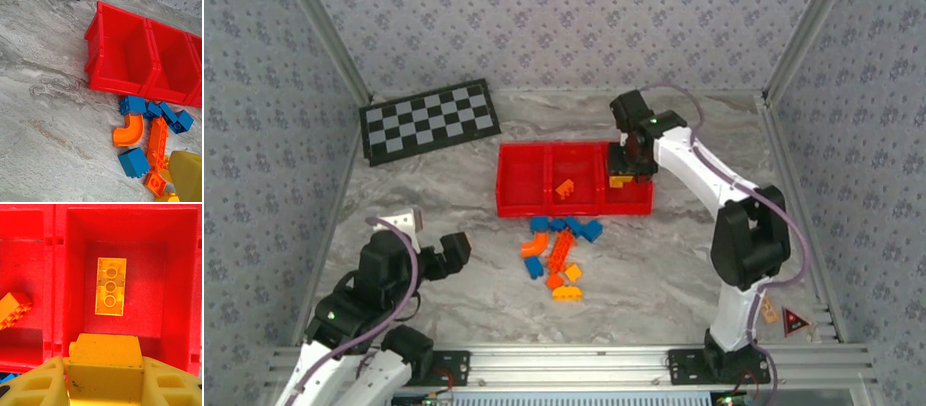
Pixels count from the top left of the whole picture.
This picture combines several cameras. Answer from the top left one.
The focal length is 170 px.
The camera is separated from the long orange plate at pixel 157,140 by 12.5 inches.
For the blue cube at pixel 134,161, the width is 1.7 inches.
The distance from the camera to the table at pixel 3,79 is 11.7 inches.
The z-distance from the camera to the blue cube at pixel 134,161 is 11.2 inches.
